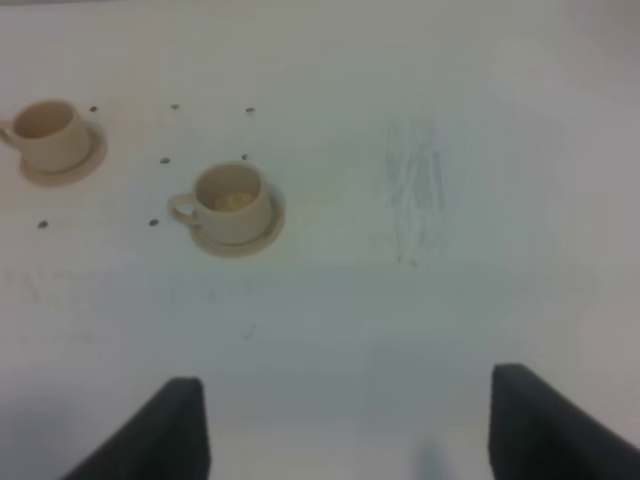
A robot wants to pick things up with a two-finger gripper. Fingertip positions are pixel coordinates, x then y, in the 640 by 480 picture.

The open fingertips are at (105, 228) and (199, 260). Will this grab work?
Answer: No

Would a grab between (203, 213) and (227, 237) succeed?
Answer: No

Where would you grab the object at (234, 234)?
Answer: [[178, 236], [282, 192]]

